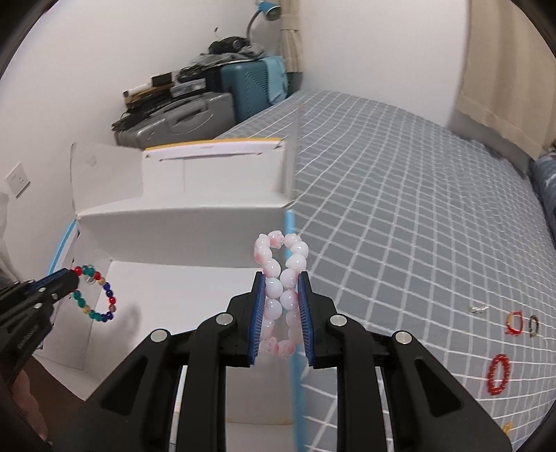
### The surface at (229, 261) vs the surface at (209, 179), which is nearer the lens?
surface at (229, 261)

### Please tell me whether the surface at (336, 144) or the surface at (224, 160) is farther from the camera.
surface at (336, 144)

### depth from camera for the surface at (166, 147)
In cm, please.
41.2

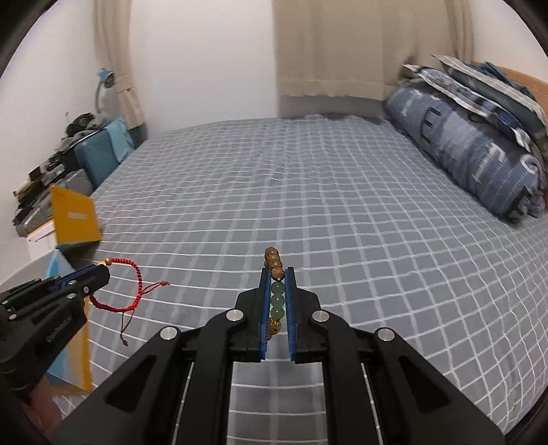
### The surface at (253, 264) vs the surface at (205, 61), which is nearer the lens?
surface at (253, 264)

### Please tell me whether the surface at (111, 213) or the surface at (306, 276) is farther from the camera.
surface at (111, 213)

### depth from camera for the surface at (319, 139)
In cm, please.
82.4

